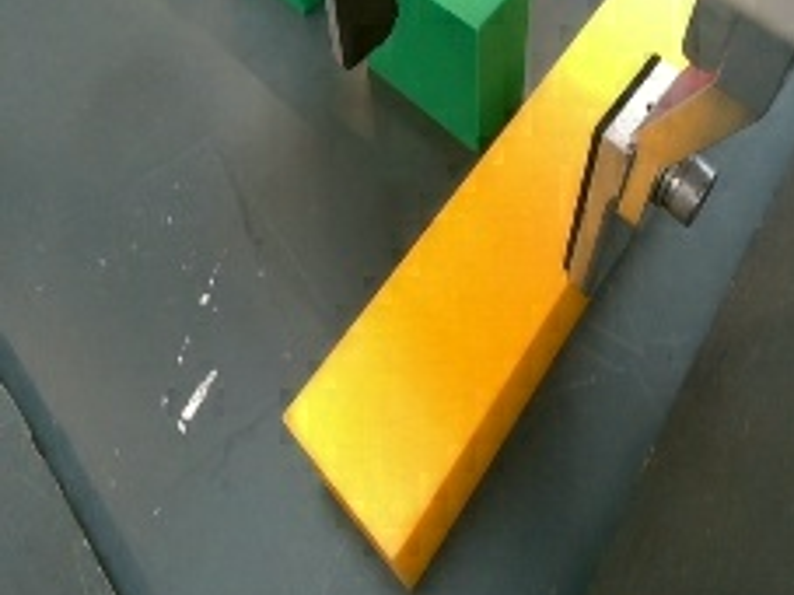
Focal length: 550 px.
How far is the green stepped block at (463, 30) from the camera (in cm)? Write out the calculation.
Actual size ≈ 4.3 cm
Endpoints: (401, 18), (521, 41)
Size in pixels = sqrt((521 - 401)^2 + (41 - 18)^2) = 122 px
Distance from the camera = focal length * actual size / size in pixels = 550 * 4.3 / 122 = 19.4 cm
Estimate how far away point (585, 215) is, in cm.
12.5
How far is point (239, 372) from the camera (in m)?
0.177
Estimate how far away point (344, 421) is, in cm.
12.9
